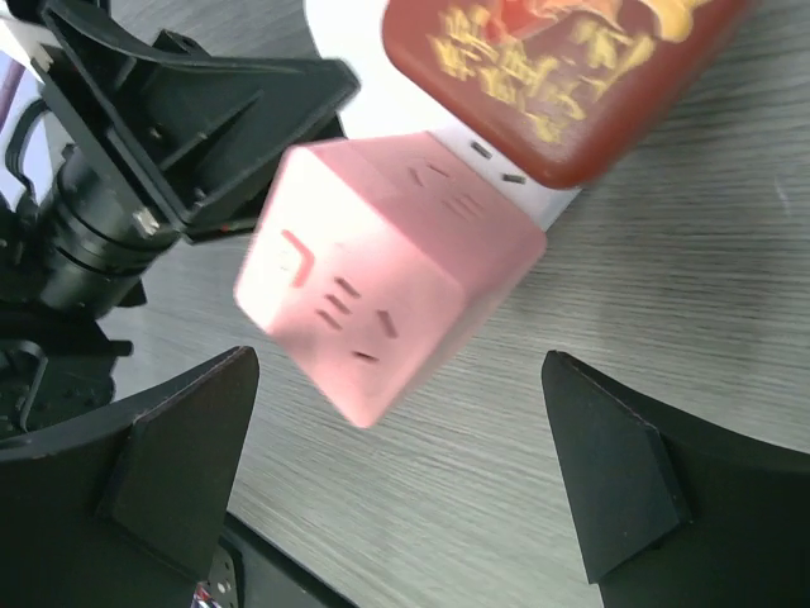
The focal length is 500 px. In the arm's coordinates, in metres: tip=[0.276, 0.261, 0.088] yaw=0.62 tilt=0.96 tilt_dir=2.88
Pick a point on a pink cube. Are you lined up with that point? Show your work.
Pink cube: at (380, 291)
Going straight down, the gripper lands at: (397, 363)
Gap right in the picture ~ 0.014 m, ignoring height (the point only appears left of the landing spot because of the viewpoint)
Gap up in the picture ~ 0.026 m
Picture right, in the arm's axes = (cos(yaw), sin(yaw)) = (cos(0.62), sin(0.62)) = (0.814, 0.581)
Picture up, in the arm's axes = (-sin(yaw), cos(yaw)) = (-0.581, 0.814)
Move = gap right * picture right + gap up * picture up = 0.014 * (0.814, 0.581) + 0.026 * (-0.581, 0.814) = (-0.004, 0.029) m
New position = tip + move = (0.276, 0.261) + (-0.004, 0.029) = (0.272, 0.290) m
Distance to move = sqrt((-0.004)**2 + 0.029**2) = 0.029 m
Lined up (within 0.02 m)? 0.029 >= 0.02, so no
